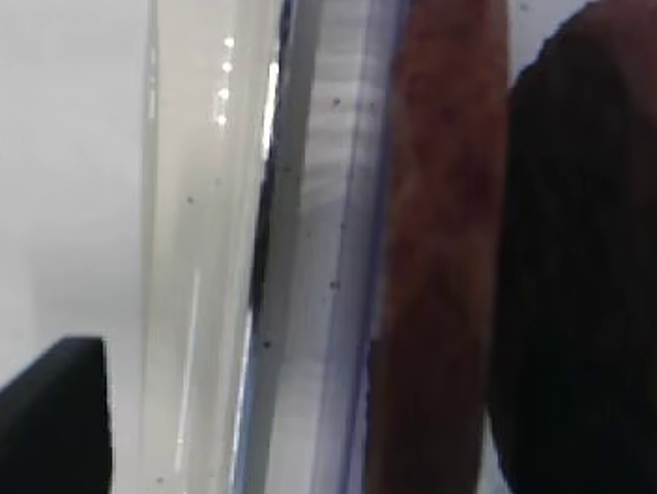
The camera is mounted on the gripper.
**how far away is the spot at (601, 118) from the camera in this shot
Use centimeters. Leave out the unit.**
13.1

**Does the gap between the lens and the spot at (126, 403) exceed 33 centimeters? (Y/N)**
N

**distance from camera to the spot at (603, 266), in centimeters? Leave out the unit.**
12.9

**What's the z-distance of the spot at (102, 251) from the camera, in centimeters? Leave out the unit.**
19.3

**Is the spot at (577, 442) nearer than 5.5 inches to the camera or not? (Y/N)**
Y

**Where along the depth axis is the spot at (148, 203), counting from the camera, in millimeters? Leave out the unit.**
192

